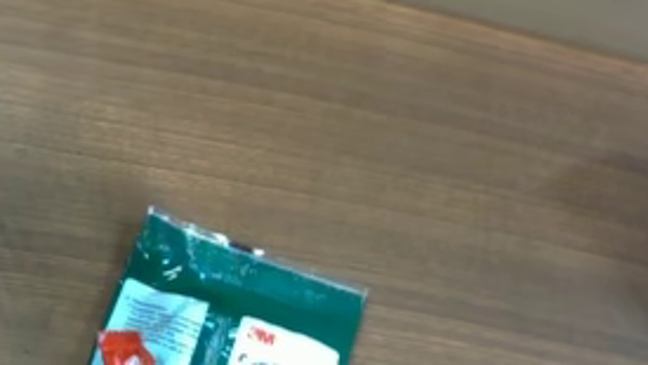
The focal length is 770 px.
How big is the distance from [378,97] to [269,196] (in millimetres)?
111

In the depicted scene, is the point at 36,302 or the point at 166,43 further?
the point at 166,43

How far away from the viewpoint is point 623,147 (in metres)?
0.582

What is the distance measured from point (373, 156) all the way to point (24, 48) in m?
0.240

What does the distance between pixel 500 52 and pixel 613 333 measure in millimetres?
208

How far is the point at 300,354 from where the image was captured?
43.1 centimetres

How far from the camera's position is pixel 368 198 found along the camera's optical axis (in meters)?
0.505

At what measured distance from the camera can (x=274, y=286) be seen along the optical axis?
17.64 inches

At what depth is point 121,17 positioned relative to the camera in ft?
1.680

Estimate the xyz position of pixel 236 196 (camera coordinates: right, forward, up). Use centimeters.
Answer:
(-5.5, 47.8, -0.9)

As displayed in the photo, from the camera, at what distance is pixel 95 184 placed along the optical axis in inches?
17.85

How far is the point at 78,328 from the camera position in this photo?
0.413 meters

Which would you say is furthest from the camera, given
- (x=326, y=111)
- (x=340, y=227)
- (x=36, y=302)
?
(x=326, y=111)

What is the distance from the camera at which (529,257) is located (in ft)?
1.709

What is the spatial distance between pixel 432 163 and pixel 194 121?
159 mm

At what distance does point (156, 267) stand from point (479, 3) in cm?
30.8

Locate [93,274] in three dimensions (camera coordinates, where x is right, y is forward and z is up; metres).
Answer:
(-0.134, 0.429, -0.053)

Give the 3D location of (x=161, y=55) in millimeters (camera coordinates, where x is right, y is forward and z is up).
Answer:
(-109, 508, 86)

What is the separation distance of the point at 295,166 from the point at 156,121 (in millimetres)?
94

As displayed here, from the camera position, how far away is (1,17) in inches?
19.11

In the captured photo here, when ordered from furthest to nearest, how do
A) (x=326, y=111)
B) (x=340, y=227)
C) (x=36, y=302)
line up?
(x=326, y=111)
(x=340, y=227)
(x=36, y=302)

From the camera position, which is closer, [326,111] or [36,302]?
[36,302]
